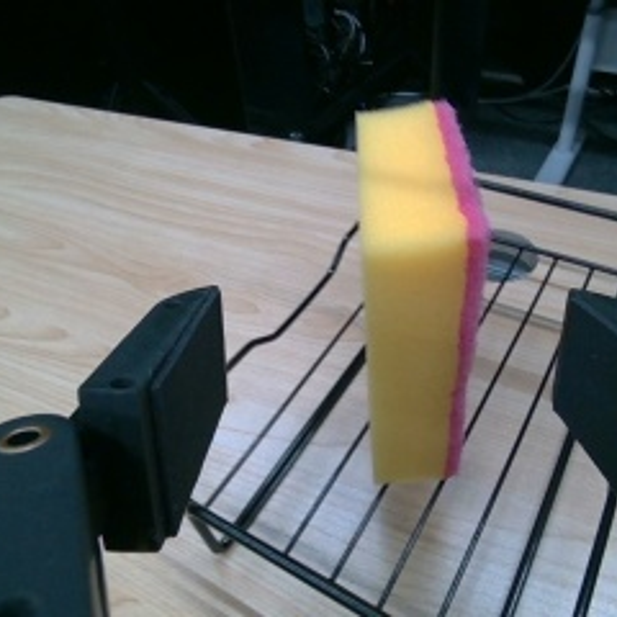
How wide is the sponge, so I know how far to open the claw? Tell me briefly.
roughly 1.1 in
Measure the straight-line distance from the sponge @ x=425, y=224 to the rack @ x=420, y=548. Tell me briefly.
Just about 5.7 in.
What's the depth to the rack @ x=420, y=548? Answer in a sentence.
The rack @ x=420, y=548 sits about 8.6 in away.
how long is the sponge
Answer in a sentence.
My estimate is 4.8 in.
